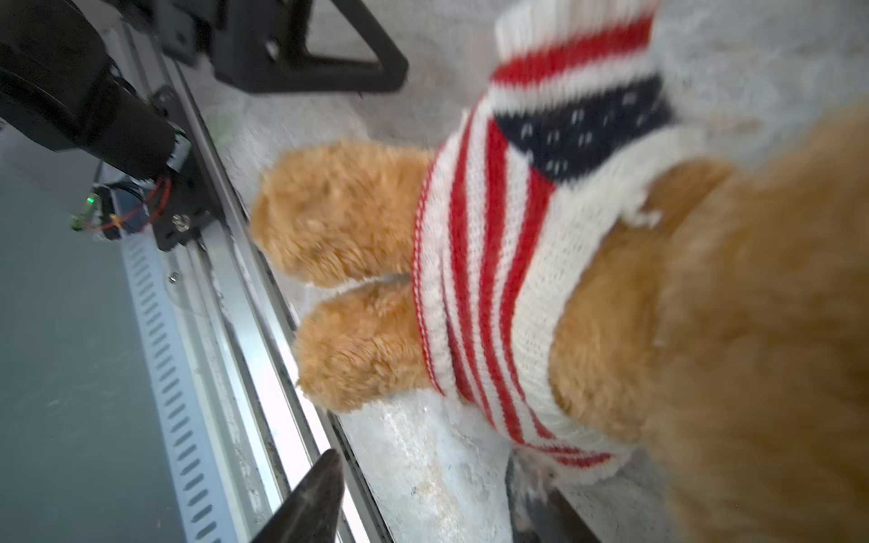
1. What's the distance from the claw tips to the sweater seen at [494, 263] in centimeters? A rough figure will do.
6
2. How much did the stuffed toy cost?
I can't tell its price from the photo.
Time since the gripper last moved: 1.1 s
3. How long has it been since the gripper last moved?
1.1 seconds.
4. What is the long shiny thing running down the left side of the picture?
It looks like a metal rail.
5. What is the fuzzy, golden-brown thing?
A stuffed toy animal.
